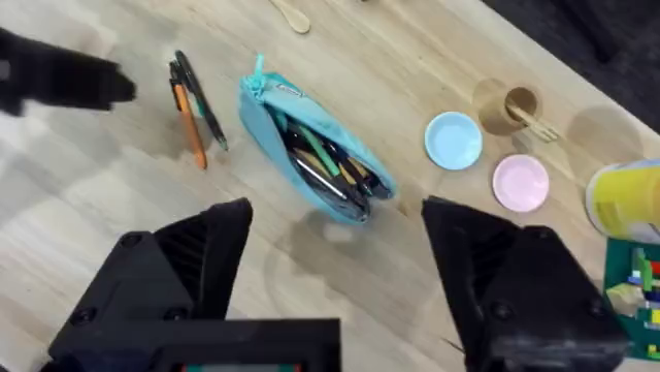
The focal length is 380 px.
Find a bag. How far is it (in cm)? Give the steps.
Position in the image: (331, 166)
Endpoints: (241, 78), (370, 207)
Apparent span = √((370 − 241)² + (207 − 78)²) = 182 px
Physical span ≈ 22.1 cm
Depth = focal length × physical span ÷ apparent span = 380 × 22.1 ÷ 182 = 46.1 cm
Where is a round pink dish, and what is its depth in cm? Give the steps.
Position in the image: (521, 180)
Endpoints: (521, 155), (521, 212)
Apparent span = 212 − 155 = 57 px
Physical span ≈ 7.8 cm
Depth = focal length × physical span ÷ apparent span = 380 × 7.8 ÷ 57 = 52.0 cm
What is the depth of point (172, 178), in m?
0.497
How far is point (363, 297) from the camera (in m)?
0.505
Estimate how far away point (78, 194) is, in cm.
48.7
